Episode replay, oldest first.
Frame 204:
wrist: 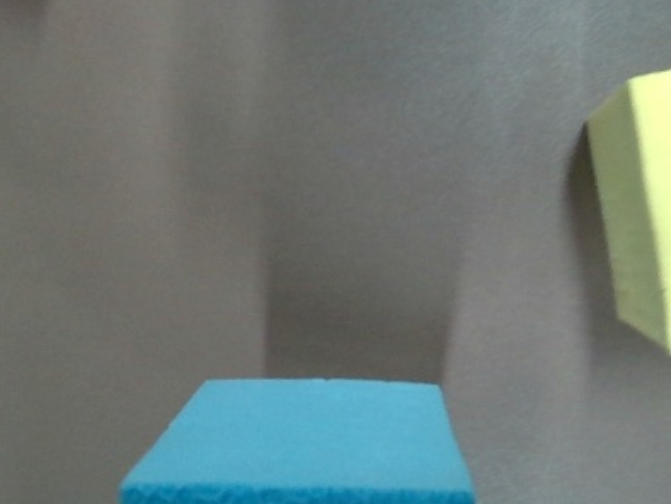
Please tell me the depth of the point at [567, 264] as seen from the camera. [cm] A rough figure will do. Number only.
21
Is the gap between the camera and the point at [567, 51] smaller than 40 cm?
Yes.
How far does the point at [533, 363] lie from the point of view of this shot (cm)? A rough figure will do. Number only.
21
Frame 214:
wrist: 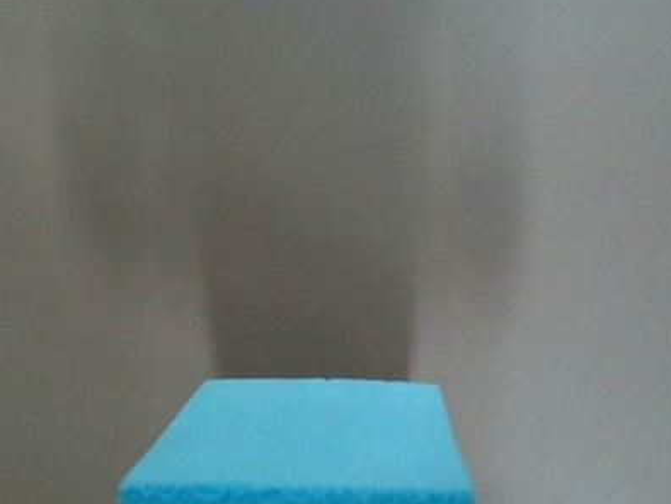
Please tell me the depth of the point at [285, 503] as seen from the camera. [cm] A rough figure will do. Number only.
10
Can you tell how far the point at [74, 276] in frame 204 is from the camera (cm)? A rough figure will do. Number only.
24
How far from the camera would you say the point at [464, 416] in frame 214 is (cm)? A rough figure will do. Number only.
21
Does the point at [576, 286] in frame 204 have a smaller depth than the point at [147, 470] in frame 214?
No.
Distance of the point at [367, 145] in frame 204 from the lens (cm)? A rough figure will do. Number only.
22
